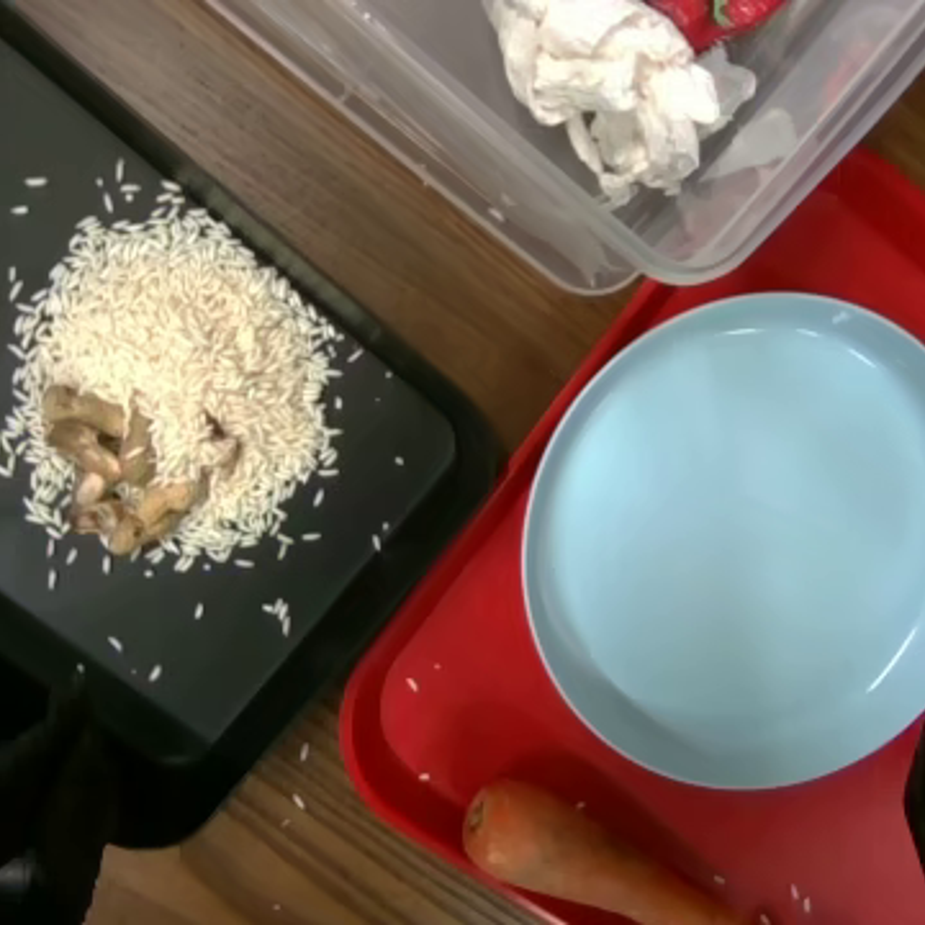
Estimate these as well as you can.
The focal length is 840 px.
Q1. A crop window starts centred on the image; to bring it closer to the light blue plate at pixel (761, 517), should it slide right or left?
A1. right

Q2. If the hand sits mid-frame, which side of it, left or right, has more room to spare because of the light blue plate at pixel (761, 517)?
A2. left

